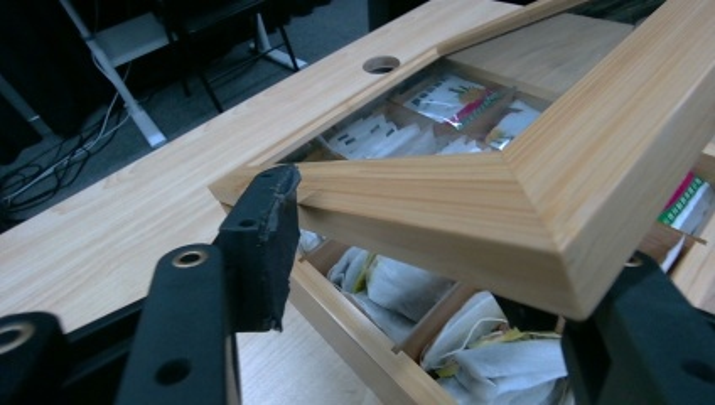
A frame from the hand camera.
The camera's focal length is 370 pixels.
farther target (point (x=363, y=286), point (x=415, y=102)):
Point (x=415, y=102)
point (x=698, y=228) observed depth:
18.4 cm
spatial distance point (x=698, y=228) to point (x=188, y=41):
160.8 cm
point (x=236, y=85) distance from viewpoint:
188.8 cm
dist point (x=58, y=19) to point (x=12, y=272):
175.0 cm
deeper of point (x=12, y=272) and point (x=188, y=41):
Point (x=188, y=41)
